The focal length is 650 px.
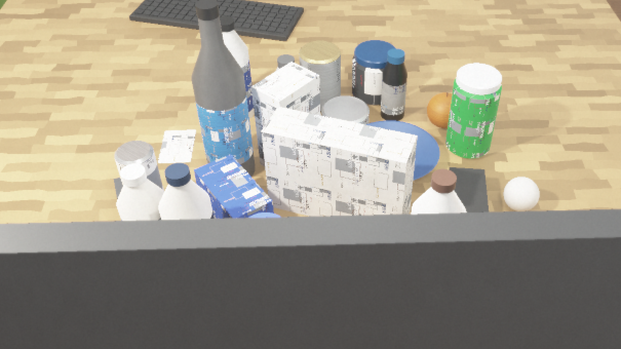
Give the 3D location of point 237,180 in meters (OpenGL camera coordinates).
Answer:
(-0.106, -0.008, -0.963)

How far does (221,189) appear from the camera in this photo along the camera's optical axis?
950 mm

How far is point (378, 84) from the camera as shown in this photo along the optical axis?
117.6cm

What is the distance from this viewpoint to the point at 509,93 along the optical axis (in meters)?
1.231

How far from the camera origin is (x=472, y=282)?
348 millimetres

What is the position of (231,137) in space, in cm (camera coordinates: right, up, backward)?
(-11.9, 5.7, -100.3)

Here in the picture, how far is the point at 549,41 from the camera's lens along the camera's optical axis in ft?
4.481

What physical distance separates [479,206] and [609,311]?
0.608 metres

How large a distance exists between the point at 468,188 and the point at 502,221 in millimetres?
679

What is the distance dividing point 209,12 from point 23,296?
0.601 metres

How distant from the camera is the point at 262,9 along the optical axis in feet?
4.804

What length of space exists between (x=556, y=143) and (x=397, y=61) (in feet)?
1.038

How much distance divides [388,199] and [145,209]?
0.330 metres

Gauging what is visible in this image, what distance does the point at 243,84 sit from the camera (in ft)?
3.192

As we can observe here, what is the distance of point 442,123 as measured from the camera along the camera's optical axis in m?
1.130

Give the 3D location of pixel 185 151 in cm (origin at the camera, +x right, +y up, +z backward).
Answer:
(-21.3, 3.9, -113.3)

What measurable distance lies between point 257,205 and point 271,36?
1.882 ft

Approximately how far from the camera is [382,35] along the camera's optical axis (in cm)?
139.9
